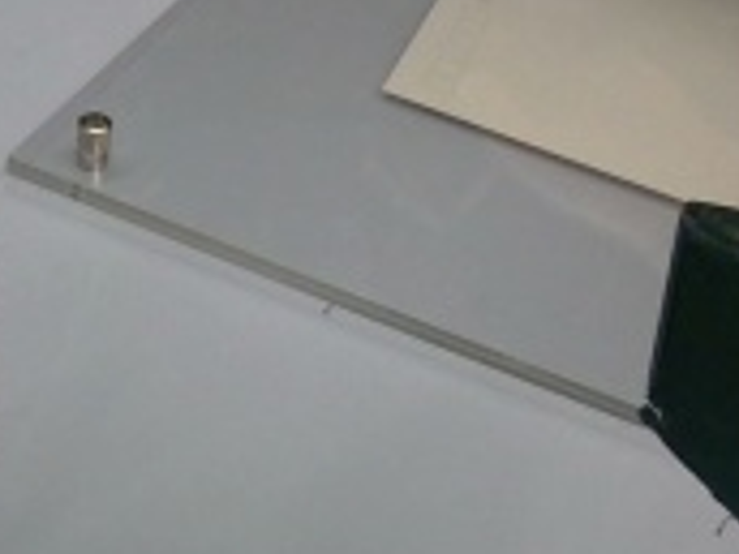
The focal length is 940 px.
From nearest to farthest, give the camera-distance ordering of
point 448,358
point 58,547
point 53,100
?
point 58,547, point 448,358, point 53,100

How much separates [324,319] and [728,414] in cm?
11.7

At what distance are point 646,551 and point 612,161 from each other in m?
0.129

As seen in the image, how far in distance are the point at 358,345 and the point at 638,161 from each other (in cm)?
12.2

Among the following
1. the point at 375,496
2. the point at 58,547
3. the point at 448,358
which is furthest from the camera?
the point at 448,358

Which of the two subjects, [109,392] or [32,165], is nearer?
[109,392]

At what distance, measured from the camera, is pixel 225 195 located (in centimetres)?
22.6

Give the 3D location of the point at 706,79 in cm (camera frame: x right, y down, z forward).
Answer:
(11.1, -6.6, 32.7)

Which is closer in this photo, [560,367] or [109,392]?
[109,392]

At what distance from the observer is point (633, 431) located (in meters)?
0.202

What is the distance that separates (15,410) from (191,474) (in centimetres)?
3.5

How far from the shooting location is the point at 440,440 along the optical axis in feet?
0.613

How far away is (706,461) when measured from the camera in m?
0.098

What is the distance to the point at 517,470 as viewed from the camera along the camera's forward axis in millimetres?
186

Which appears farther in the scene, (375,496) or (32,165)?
(32,165)

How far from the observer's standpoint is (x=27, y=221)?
0.664ft

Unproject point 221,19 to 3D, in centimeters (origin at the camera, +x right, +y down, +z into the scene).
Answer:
(-4.6, -8.0, 28.7)

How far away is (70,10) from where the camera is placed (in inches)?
10.69

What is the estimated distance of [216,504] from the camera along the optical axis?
16.3 cm

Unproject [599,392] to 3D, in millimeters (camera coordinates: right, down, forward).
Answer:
(49, 25, 207)

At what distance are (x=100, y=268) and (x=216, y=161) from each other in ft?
0.162

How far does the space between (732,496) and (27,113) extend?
193 mm

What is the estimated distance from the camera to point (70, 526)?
15.2cm
